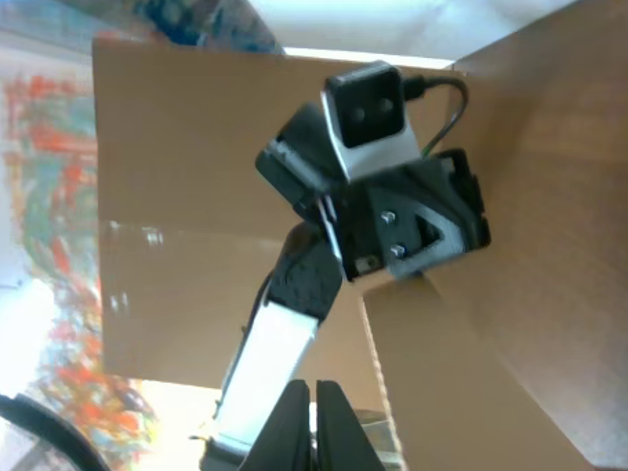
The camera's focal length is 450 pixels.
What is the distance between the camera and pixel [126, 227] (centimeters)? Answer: 97.9 centimeters
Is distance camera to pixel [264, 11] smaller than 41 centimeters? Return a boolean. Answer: False
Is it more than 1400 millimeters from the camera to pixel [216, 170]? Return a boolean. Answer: False
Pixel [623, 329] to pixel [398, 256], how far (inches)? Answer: 7.4 inches
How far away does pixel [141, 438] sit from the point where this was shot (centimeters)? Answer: 262.5 centimeters
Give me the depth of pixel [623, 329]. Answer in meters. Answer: 0.321 meters
